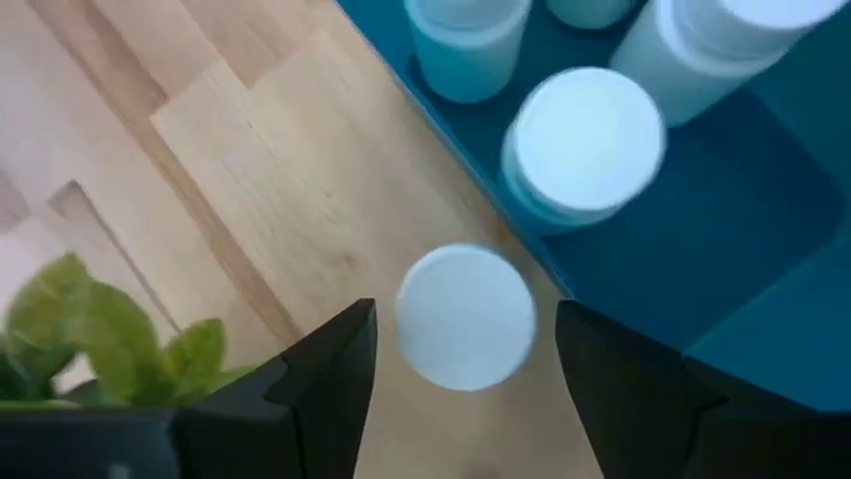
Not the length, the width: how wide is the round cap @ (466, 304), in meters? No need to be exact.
about 0.03 m
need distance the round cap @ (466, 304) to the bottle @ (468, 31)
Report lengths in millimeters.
about 78 mm
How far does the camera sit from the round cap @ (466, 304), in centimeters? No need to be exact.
about 10 cm
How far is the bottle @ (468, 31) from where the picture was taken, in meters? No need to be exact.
about 0.12 m
